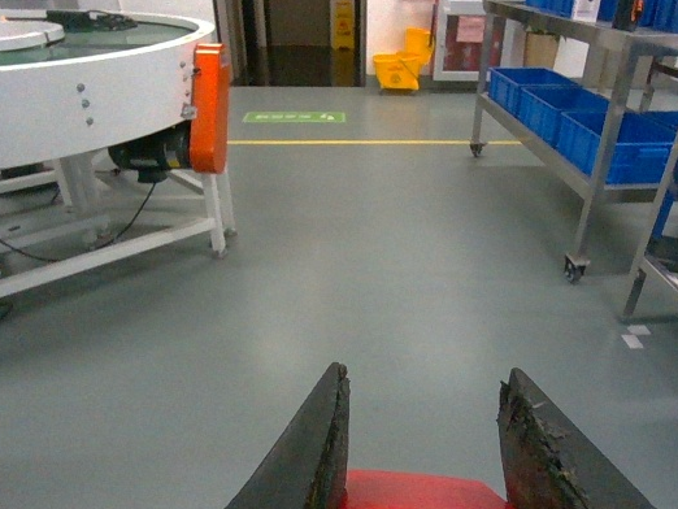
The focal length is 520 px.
Operator: Is it the case that the spot at (460, 499) lies farther from the camera than the spot at (644, 22)? Format: JSON
Robot: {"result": false}
Operator: How far from the camera would you say the spot at (214, 168) is? Measure in feet. Format: JSON
Robot: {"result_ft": 6.1}
Operator: What's the 3D distance the spot at (589, 225) to the spot at (25, 40)? Measure in feet. Format: JSON
Robot: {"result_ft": 6.8}
Operator: For this image, determine the depth of the spot at (207, 152). Measure in feet. Format: JSON
Robot: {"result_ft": 5.9}
Operator: quick q: the spot at (676, 24) under 10 feet from the cam? Format: JSON
Robot: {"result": true}
